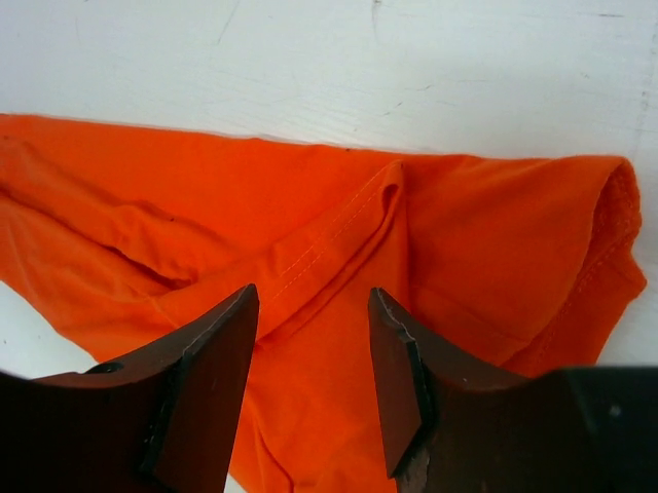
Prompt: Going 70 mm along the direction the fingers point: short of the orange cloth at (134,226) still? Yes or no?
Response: yes

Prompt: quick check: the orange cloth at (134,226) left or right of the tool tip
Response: Going by the photo, left.

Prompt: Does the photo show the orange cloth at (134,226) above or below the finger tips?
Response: In the photo, the orange cloth at (134,226) is above the finger tips.

